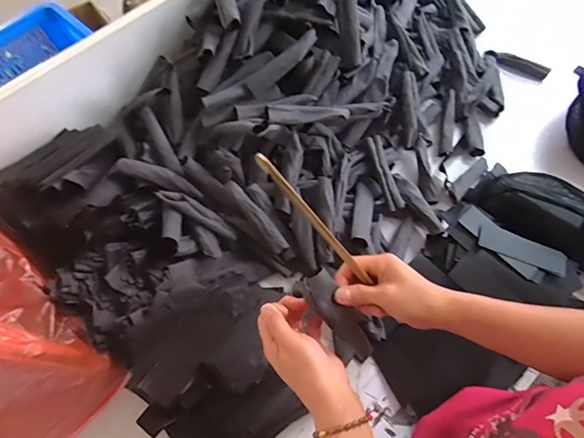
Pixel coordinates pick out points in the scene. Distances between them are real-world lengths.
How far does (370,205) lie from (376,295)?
34.9 cm

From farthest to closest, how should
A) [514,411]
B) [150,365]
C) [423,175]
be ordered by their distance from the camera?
[423,175] → [150,365] → [514,411]

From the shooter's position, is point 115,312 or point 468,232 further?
point 468,232

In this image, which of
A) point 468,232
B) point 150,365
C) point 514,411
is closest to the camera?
point 514,411

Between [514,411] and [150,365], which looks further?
[150,365]

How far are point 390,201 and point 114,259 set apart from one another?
497 mm

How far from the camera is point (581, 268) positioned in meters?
0.713

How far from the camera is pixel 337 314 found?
0.476 meters

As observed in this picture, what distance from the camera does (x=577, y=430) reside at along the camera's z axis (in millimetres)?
274

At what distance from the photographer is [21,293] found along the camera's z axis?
64.7 centimetres

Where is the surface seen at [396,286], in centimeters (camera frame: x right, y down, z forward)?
(11.6, 7.5, 45.2)

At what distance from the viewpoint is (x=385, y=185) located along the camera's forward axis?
0.800m

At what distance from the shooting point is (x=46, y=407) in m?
0.603

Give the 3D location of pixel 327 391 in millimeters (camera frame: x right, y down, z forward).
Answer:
(36, 172, 412)

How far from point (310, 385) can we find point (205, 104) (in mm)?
515

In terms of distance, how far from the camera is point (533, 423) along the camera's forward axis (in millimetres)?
306

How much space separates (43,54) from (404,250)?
4.798 ft

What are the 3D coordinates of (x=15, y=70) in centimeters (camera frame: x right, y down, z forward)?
(-95.5, -51.3, 148.5)

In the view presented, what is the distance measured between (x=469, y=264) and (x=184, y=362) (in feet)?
1.612

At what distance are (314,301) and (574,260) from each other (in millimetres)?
538

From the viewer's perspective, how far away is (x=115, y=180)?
0.773 metres

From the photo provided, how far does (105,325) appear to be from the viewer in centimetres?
64.3

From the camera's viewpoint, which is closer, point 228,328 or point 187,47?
point 228,328
